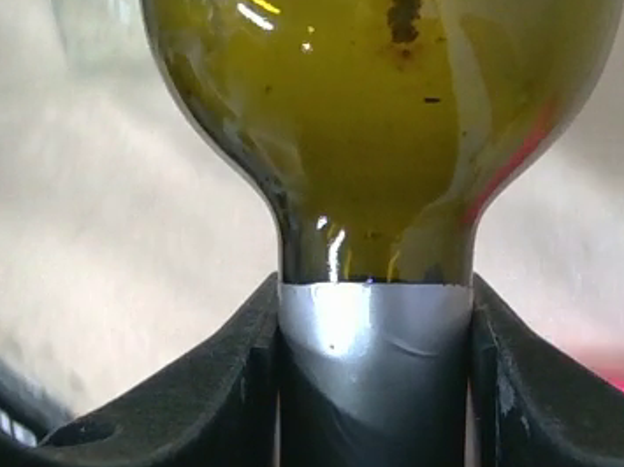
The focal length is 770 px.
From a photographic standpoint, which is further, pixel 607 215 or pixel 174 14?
pixel 607 215

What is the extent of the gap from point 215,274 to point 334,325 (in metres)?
0.18

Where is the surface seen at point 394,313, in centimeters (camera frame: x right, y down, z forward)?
(1.1, 1.1, 10.3)

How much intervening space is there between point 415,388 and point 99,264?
22.5cm

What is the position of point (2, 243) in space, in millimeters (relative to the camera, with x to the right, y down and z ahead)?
(-127, 4, 327)

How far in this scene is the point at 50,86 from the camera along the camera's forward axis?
28.8cm

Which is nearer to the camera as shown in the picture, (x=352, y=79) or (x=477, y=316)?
(x=352, y=79)

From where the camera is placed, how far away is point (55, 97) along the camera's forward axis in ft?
0.95

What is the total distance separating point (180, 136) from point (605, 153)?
14.2 centimetres

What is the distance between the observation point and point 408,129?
0.10 meters

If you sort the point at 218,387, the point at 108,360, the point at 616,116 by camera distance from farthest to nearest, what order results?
the point at 108,360, the point at 616,116, the point at 218,387

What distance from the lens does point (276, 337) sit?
0.378ft

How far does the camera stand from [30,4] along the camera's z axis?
28.0 centimetres

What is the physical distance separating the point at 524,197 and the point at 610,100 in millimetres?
37

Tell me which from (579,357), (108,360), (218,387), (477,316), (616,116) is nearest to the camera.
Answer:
(218,387)

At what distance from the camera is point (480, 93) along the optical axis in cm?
9.5

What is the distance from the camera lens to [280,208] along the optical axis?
0.357ft

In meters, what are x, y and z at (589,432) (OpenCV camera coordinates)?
(0.026, 0.019, 0.071)

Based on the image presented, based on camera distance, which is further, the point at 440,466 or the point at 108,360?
the point at 108,360

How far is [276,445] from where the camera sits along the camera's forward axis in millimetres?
112

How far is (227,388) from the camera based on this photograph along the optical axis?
89 mm

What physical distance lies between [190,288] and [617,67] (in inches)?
6.66

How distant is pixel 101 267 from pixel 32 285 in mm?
41
